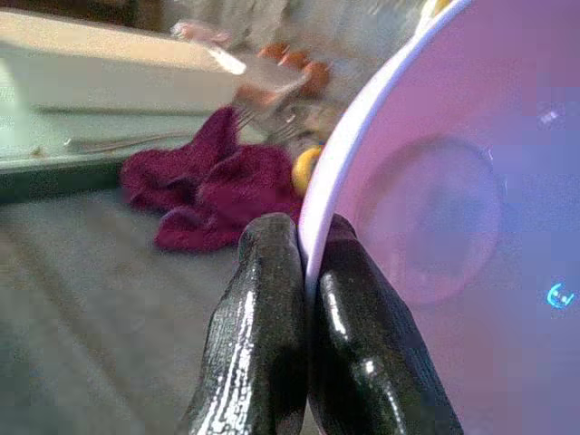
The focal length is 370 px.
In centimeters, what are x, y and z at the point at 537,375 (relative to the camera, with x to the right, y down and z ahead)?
(9.5, 6.2, 13.7)

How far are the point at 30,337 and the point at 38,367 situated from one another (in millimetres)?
17

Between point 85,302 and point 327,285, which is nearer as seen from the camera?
point 327,285

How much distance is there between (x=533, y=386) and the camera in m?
0.137

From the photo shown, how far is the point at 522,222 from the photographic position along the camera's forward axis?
13.9 cm

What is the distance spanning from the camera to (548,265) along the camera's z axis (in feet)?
0.459

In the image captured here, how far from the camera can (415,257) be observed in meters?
0.131

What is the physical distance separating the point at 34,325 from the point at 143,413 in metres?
0.068

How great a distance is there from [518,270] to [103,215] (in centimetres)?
23.6

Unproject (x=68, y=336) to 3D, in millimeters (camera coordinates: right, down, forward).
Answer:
(-102, 58, 169)

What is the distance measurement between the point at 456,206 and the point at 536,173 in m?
0.033

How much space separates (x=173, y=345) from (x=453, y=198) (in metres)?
0.144

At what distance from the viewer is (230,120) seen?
10.92 inches

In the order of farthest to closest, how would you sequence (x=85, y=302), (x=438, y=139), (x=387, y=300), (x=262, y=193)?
1. (x=262, y=193)
2. (x=85, y=302)
3. (x=438, y=139)
4. (x=387, y=300)

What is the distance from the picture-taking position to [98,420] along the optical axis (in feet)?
0.475

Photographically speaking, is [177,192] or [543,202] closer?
[543,202]

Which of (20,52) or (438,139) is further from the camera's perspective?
(20,52)

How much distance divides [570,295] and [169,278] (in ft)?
0.633

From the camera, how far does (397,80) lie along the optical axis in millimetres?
65

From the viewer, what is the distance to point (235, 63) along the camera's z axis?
36.8 centimetres

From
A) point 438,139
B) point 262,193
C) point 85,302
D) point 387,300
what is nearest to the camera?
point 387,300

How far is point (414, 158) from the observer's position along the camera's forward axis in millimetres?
123

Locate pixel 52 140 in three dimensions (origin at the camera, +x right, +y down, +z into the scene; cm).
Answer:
(-16.8, -5.1, 25.8)
